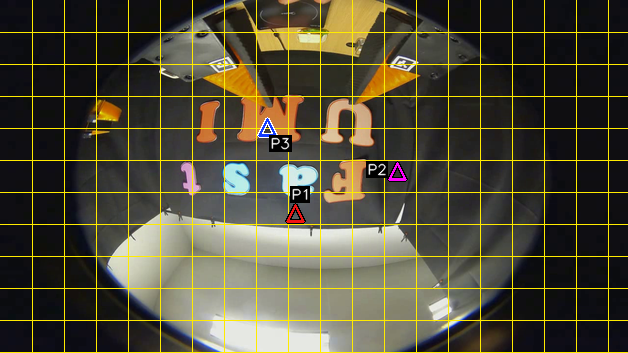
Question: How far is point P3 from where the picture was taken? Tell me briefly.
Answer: 74.1cm.

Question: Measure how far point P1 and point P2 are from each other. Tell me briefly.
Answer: Best guess: 71.2cm.

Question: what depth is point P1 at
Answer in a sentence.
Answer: The camera is 96.2cm from point P1.

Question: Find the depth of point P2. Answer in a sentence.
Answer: It's 89.3cm away.

